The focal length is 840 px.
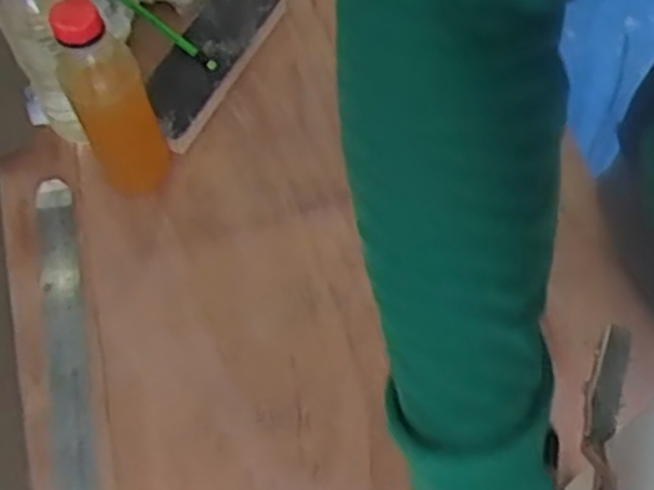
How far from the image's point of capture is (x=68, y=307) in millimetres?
632

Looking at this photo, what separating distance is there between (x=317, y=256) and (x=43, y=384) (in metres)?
0.215

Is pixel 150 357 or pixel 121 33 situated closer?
pixel 150 357

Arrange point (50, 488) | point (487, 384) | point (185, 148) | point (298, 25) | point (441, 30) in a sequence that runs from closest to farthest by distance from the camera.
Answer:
point (441, 30) < point (487, 384) < point (50, 488) < point (185, 148) < point (298, 25)

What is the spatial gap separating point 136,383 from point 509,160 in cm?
35.3

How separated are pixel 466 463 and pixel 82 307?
1.185 ft

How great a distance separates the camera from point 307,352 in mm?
611

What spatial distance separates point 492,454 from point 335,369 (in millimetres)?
259

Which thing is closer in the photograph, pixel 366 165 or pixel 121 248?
pixel 366 165

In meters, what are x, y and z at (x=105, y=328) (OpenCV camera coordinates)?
(-0.157, 0.059, 0.618)

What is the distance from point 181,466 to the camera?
57.6 centimetres

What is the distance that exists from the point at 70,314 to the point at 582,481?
14.79 inches

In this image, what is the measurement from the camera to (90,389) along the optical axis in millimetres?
608

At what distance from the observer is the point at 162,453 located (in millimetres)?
580

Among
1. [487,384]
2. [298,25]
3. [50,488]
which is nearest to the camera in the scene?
[487,384]

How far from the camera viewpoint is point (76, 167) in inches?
27.99

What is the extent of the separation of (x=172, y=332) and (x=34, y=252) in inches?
5.90

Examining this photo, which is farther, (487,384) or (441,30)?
(487,384)

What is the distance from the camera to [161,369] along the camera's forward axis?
602 mm

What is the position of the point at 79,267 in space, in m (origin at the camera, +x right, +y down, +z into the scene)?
(-0.181, 0.016, 0.637)

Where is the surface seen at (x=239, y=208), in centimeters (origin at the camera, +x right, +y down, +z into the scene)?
(-6.8, -2.9, 66.3)

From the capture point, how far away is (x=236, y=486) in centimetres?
57.4

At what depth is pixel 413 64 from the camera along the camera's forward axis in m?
0.327
